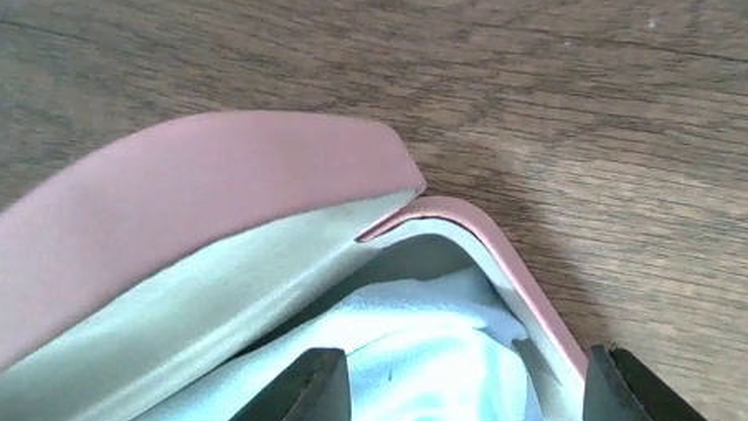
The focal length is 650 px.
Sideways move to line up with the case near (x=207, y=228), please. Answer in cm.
3.1 centimetres to the left
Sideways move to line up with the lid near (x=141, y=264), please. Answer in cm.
3.7 centimetres to the left
